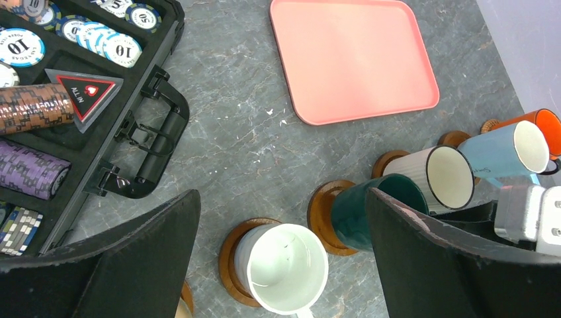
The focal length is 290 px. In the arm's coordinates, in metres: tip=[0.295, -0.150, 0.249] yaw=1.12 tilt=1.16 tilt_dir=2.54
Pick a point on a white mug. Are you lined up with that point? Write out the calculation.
White mug: at (289, 265)
Where the gripper would land, going straight down: (221, 219)
Gap right in the picture ≈ 0.087 m
Gap up in the picture ≈ -0.059 m
Picture right, in the arm's axes = (cos(yaw), sin(yaw)) = (cos(1.12), sin(1.12)) = (0.436, 0.900)
Picture up, in the arm's axes = (-sin(yaw), cos(yaw)) = (-0.900, 0.436)
Move = gap right * picture right + gap up * picture up = 0.087 * (0.436, 0.900) + (-0.059) * (-0.900, 0.436) = (0.091, 0.053) m
Goal = tip + move = (0.295, -0.150) + (0.091, 0.053) = (0.386, -0.097) m
Distance to move = sqrt(0.091^2 + 0.053^2) = 0.105 m
Lined up (within 0.02 m)? 0.105 >= 0.02, so no
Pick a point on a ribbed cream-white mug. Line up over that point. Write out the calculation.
Ribbed cream-white mug: at (442, 175)
Where the gripper would land, going straight down: (221, 219)
Gap right in the picture ≈ 0.286 m
Gap up in the picture ≈ 0.058 m
Picture right, in the arm's axes = (cos(yaw), sin(yaw)) = (cos(1.12), sin(1.12)) = (0.436, 0.900)
Picture up, in the arm's axes = (-sin(yaw), cos(yaw)) = (-0.900, 0.436)
Move = gap right * picture right + gap up * picture up = 0.286 * (0.436, 0.900) + 0.058 * (-0.900, 0.436) = (0.072, 0.283) m
Goal = tip + move = (0.295, -0.150) + (0.072, 0.283) = (0.367, 0.133) m
Distance to move = sqrt(0.072^2 + 0.283^2) = 0.292 m
Lined up to begin with (within 0.02 m)? 0.292 >= 0.02, so no
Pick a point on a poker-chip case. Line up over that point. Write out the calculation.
Poker-chip case: at (153, 85)
Where the gripper would land, going straight down: (221, 219)
Gap right in the picture ≈ -0.091 m
Gap up in the picture ≈ 0.148 m
Picture right, in the arm's axes = (cos(yaw), sin(yaw)) = (cos(1.12), sin(1.12)) = (0.436, 0.900)
Picture up, in the arm's axes = (-sin(yaw), cos(yaw)) = (-0.900, 0.436)
Move = gap right * picture right + gap up * picture up = -0.091 * (0.436, 0.900) + 0.148 * (-0.900, 0.436) = (-0.173, -0.017) m
Goal = tip + move = (0.295, -0.150) + (-0.173, -0.017) = (0.122, -0.167) m
Distance to move = sqrt((-0.173)^2 + (-0.017)^2) = 0.174 m
Lined up to begin with (within 0.02 m)? 0.174 >= 0.02, so no
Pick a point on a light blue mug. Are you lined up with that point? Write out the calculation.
Light blue mug: at (503, 149)
Where the gripper would land, going straight down: (221, 219)
Gap right in the picture ≈ 0.408 m
Gap up in the picture ≈ 0.104 m
Picture right, in the arm's axes = (cos(yaw), sin(yaw)) = (cos(1.12), sin(1.12)) = (0.436, 0.900)
Picture up, in the arm's axes = (-sin(yaw), cos(yaw)) = (-0.900, 0.436)
Move = gap right * picture right + gap up * picture up = 0.408 * (0.436, 0.900) + 0.104 * (-0.900, 0.436) = (0.084, 0.413) m
Goal = tip + move = (0.295, -0.150) + (0.084, 0.413) = (0.379, 0.263) m
Distance to move = sqrt(0.084^2 + 0.413^2) = 0.421 m
Lined up (within 0.02 m)? 0.421 >= 0.02, so no
